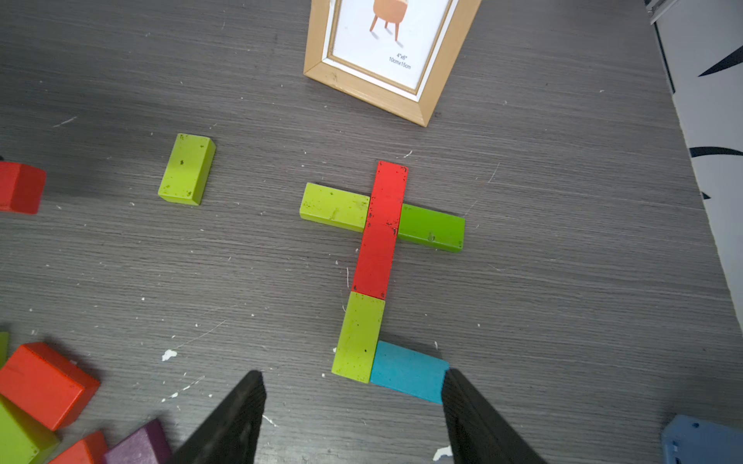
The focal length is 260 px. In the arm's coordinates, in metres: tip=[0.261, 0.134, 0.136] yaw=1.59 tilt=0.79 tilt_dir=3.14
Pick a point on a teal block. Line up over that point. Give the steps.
Teal block: at (408, 371)
Where the gripper would land: (355, 354)
Gap right in the image ≈ 0.040 m
Gap up in the image ≈ -0.011 m
Image right, in the arm's axes = (cos(yaw), sin(yaw)) = (cos(1.59), sin(1.59)) = (-0.019, 1.000)
Image up, in the arm's axes = (-sin(yaw), cos(yaw)) = (-1.000, -0.019)
Move = gap right × image right + gap up × image up = 0.040 × (-0.019, 1.000) + (-0.011) × (-1.000, -0.019) = (0.010, 0.040) m
Target = tip + move = (0.261, 0.134) + (0.010, 0.040) = (0.271, 0.174) m
Length of the move = √(0.010² + 0.040²) = 0.041 m
Lined up before the move (within 0.02 m)? 0.041 ≥ 0.02, so no
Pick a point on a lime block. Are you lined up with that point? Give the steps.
Lime block: at (358, 337)
Where the gripper would land: (355, 354)
Gap right in the image ≈ 0.002 m
Gap up in the image ≈ 0.012 m
Image right, in the arm's axes = (cos(yaw), sin(yaw)) = (cos(1.59), sin(1.59)) = (-0.019, 1.000)
Image up, in the arm's axes = (-sin(yaw), cos(yaw)) = (-1.000, -0.019)
Move = gap right × image right + gap up × image up = 0.002 × (-0.019, 1.000) + 0.012 × (-1.000, -0.019) = (-0.012, 0.002) m
Target = tip + move = (0.261, 0.134) + (-0.012, 0.002) = (0.249, 0.136) m
Length of the move = √((-0.012)² + 0.002²) = 0.012 m
Lined up (within 0.02 m)? 0.012 < 0.02, so yes
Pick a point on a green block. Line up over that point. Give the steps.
Green block: at (432, 229)
Where the gripper would land: (355, 354)
Gap right in the image ≈ 0.066 m
Gap up in the image ≈ 0.096 m
Image right, in the arm's axes = (cos(yaw), sin(yaw)) = (cos(1.59), sin(1.59)) = (-0.019, 1.000)
Image up, in the arm's axes = (-sin(yaw), cos(yaw)) = (-1.000, -0.019)
Move = gap right × image right + gap up × image up = 0.066 × (-0.019, 1.000) + 0.096 × (-1.000, -0.019) = (-0.097, 0.064) m
Target = tip + move = (0.261, 0.134) + (-0.097, 0.064) = (0.164, 0.198) m
Length of the move = √((-0.097)² + 0.064²) = 0.116 m
Lined up before the move (within 0.02 m)? 0.116 ≥ 0.02, so no
